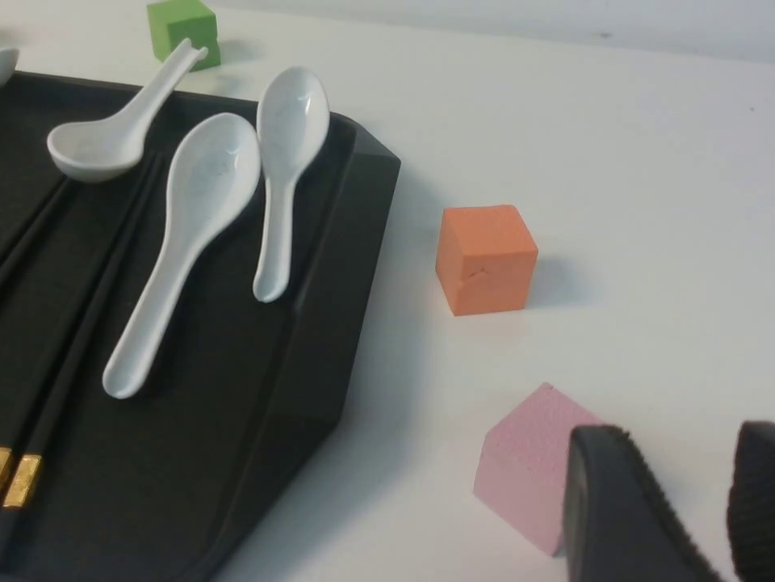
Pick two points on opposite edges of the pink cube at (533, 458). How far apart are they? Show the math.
Actual span ≈ 4.9 cm
Edges: (510, 525), (558, 390)
Apparent span = √((558 - 510)² + (525 - 390)²) = 143 px
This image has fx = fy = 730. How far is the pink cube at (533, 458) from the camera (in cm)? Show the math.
Depth = focal length · actual span / apparent span = 730 · 4.9 / 143 = 25.0 cm
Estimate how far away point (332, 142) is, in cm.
43.5
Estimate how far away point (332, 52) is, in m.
0.55
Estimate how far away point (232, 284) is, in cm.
34.3
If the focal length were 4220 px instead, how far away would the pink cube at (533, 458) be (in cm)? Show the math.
Depth = focal length · actual span / apparent span = 4220 · 4.9 / 143 = 144.6 cm
